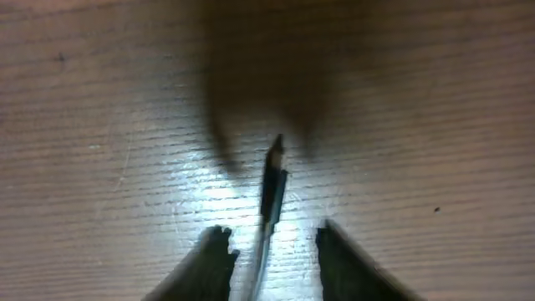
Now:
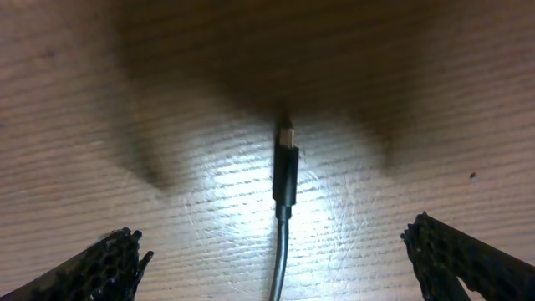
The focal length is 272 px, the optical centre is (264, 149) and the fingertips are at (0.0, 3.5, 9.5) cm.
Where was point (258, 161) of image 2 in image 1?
[248, 180]
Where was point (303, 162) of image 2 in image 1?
[290, 184]
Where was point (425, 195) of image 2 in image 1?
[394, 223]
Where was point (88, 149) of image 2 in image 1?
[84, 151]
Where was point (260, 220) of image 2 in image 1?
[242, 234]
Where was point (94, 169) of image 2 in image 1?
[87, 171]
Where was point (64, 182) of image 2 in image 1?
[54, 182]
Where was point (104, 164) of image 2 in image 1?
[98, 167]
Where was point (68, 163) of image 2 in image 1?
[62, 163]
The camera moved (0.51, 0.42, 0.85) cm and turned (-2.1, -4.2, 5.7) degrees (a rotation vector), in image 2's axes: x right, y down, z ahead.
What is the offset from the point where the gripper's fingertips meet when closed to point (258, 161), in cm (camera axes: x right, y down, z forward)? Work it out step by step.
In image 1: (248, 180)
Lens distortion: small
Without the rotation = (248, 180) rotated by (2.1, 4.2, -5.7) degrees = (271, 170)
Disparity in x = 271 - 258 = 13 px
Pixels from centre = 271 - 264 = 7 px
Depth = (focal length * move right - pixels from centre * move ahead) / disparity = (272 * 0.51 - 7 * 0.85) / 13 = (138.72 - 5.95) / 13 = 132.77 / 13 = 10.2 cm
Right of the camera = (x - centre x) * depth / focal length = (258 - 264) * 10.2 / 272 = -0.2 cm
Down from the camera = (y - centre y) * depth / focal length = (161 - 149) * 10.2 / 272 = 0.4 cm
Offset = (right, down, depth) - fingertips = (-0.2, 0.4, 10.2) - (0.0, 3.5, 9.5) = (-0.2, -3.1, 0.7) cm
Is that point where the fingertips would close? no
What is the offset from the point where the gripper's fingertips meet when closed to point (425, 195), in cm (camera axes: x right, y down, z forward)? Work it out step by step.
In image 1: (394, 223)
Lens distortion: small
Without the rotation = (394, 223) rotated by (2.1, 4.2, -5.7) degrees = (425, 200)
Disparity in y = 200 - 195 = 5 px, too small to triangulate
Depth by eye ~ 11.5 cm
Right of the camera = (x - centre x) * depth / focal length = (425 - 264) * 11.5 / 272 = 6.8 cm
Down from the camera = (y - centre y) * depth / focal length = (195 - 149) * 11.5 / 272 = 1.9 cm
Offset = (right, down, depth) - fingertips = (6.8, 1.9, 11.5) - (0.0, 3.5, 9.5) = (6.8, -1.6, 2.0) cm
Is that point where the fingertips would close? no
